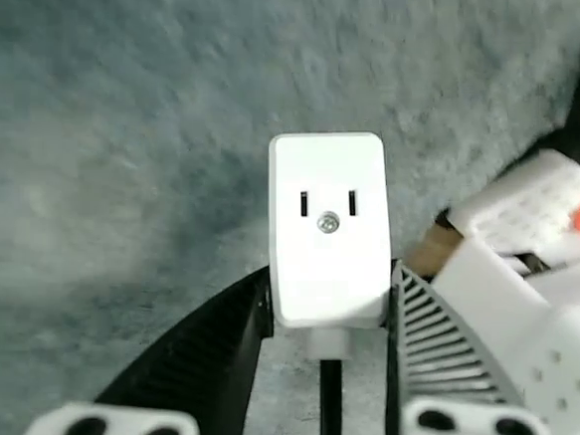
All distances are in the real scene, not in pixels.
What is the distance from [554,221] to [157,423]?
0.196 m

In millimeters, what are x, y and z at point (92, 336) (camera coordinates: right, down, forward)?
(-78, 47, 181)

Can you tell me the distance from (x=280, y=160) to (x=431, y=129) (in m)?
0.079

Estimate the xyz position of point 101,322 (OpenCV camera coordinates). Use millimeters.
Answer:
(-73, 41, 178)

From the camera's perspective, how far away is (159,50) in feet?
0.422

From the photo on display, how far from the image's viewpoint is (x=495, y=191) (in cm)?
19.2

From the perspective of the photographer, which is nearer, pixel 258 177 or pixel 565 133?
pixel 258 177

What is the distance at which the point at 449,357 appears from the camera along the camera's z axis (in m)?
0.088

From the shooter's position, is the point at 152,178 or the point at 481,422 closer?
the point at 481,422

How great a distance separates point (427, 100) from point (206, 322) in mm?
113

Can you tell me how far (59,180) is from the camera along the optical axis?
14.2 centimetres

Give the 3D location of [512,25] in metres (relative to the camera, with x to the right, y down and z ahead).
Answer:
(0.078, -0.067, 0.157)

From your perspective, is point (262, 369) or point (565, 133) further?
point (262, 369)

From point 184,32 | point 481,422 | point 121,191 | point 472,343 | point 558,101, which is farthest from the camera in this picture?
point 558,101

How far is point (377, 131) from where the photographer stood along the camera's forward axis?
165 mm

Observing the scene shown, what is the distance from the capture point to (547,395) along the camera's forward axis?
5.32 inches

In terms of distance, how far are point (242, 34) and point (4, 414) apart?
0.184 meters

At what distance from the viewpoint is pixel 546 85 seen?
17.6 centimetres

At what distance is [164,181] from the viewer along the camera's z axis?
153 mm

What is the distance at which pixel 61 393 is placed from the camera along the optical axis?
19.4 cm

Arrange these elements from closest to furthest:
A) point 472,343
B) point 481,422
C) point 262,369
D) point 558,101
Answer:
point 481,422 → point 472,343 → point 558,101 → point 262,369

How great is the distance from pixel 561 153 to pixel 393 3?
0.112 metres

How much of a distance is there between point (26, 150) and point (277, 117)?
3.00 inches
